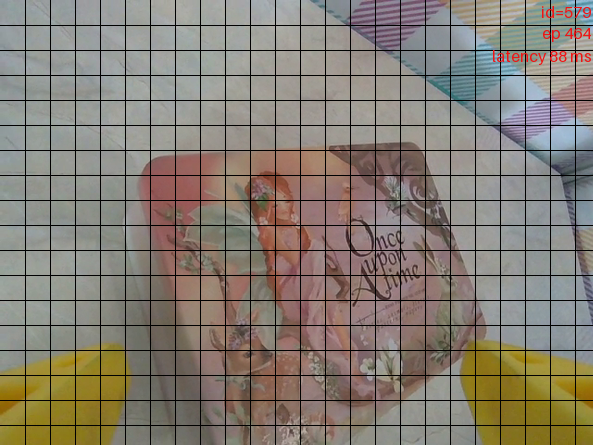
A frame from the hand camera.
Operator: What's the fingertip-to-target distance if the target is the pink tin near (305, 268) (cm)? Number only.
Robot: 12.8
